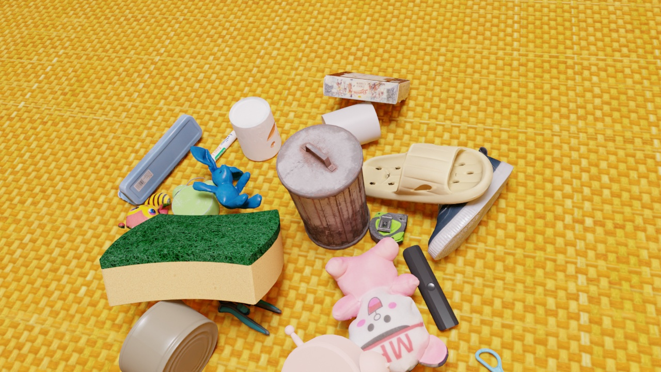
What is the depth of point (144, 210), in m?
0.869
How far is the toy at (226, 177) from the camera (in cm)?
86.3
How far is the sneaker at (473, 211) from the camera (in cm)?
80.7
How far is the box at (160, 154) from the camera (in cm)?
96.1
